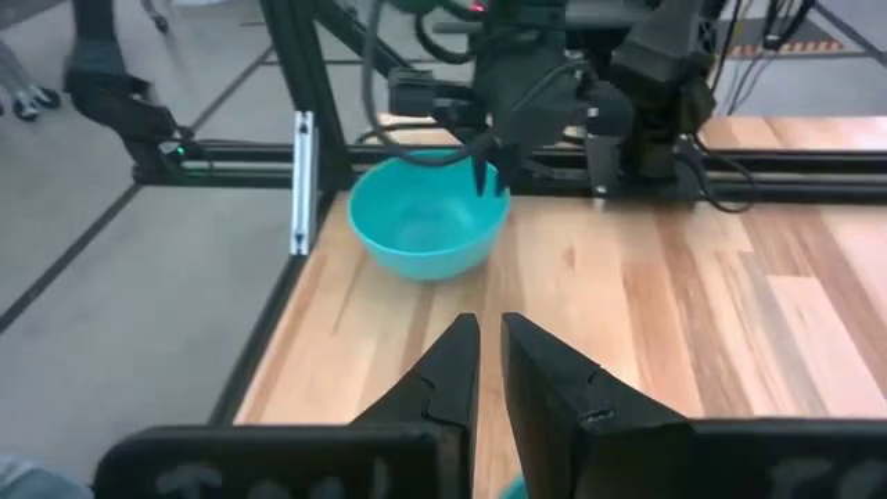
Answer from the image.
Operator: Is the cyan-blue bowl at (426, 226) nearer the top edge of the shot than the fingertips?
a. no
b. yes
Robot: b
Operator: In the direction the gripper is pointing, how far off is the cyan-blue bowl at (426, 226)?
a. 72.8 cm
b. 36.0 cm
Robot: b
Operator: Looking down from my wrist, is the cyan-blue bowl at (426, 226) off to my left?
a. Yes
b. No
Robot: a
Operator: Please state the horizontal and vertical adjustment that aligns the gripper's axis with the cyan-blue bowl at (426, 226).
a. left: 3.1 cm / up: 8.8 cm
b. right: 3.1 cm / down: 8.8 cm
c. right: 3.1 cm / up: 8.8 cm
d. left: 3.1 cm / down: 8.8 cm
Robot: d
